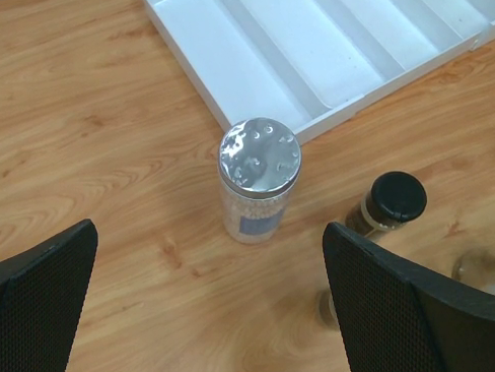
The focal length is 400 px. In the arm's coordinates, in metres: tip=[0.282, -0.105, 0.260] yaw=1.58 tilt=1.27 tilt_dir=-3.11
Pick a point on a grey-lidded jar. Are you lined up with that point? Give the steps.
Grey-lidded jar: at (260, 152)
Going straight down, the gripper lands at: (228, 305)
Error right in the picture ≈ 0.027 m
Error up in the picture ≈ 0.084 m
Picture right, in the arm's axes = (cos(yaw), sin(yaw)) = (cos(1.58), sin(1.58)) = (-0.009, 1.000)
Picture up, in the arm's axes = (-sin(yaw), cos(yaw)) = (-1.000, -0.009)
Move = error right × picture right + error up × picture up = 0.027 × (-0.009, 1.000) + 0.084 × (-1.000, -0.009) = (-0.084, 0.026) m
New position = tip + move = (0.282, -0.105) + (-0.084, 0.026) = (0.198, -0.079) m
Distance to move = √((-0.084)² + 0.026²) = 0.088 m
Lined up (within 0.02 m)? 0.088 ≥ 0.02, so no
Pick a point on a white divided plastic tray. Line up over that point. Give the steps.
White divided plastic tray: at (291, 27)
Going straight down, the gripper lands at: (228, 305)
Error right in the picture ≈ 0.080 m
Error up in the picture ≈ 0.325 m
Picture right, in the arm's axes = (cos(yaw), sin(yaw)) = (cos(1.58), sin(1.58)) = (-0.009, 1.000)
Picture up, in the arm's axes = (-sin(yaw), cos(yaw)) = (-1.000, -0.009)
Move = error right × picture right + error up × picture up = 0.080 × (-0.009, 1.000) + 0.325 × (-1.000, -0.009) = (-0.326, 0.077) m
New position = tip + move = (0.282, -0.105) + (-0.326, 0.077) = (-0.044, -0.028) m
Distance to move = √((-0.326)² + 0.077²) = 0.335 m
Lined up before moving (within 0.02 m)? 0.335 ≥ 0.02, so no
